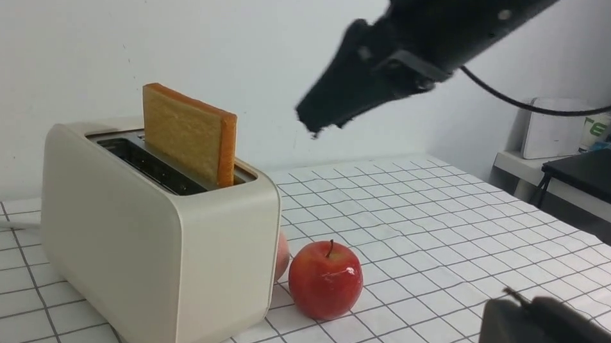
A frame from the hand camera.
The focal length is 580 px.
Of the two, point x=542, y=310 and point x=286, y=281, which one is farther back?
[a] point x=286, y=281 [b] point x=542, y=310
[a]
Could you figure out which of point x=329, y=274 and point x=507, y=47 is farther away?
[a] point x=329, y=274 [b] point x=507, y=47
[b]
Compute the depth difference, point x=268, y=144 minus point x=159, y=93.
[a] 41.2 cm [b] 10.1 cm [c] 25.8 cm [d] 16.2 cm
[a]
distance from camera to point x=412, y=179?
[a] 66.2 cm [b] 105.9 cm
[b]
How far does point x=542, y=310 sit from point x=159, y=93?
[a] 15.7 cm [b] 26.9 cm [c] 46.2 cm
[c]
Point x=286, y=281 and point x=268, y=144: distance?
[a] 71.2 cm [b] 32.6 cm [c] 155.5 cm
[b]
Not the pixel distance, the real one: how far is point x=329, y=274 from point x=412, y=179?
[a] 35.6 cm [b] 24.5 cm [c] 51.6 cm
[c]
